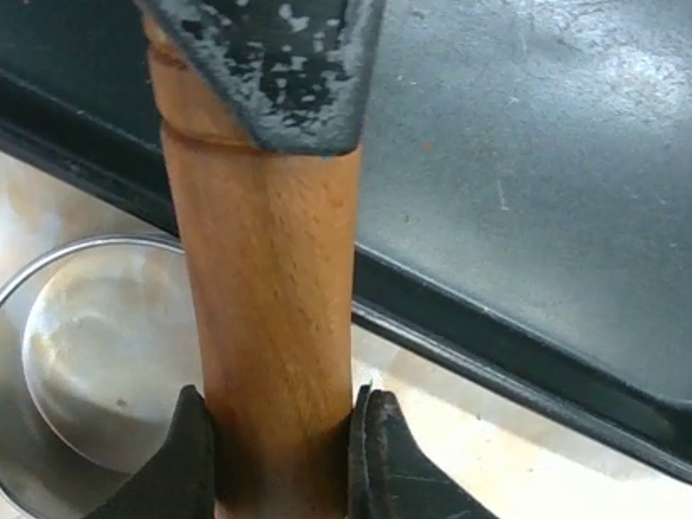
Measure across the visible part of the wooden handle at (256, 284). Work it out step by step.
Actual size ≈ 2.4 cm
Edges: (194, 294), (351, 269)
Size in the image = √((351 − 194)² + (294 − 269)²) = 159 px
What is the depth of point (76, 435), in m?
0.190
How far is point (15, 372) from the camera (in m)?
0.179
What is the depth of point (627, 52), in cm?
18.3
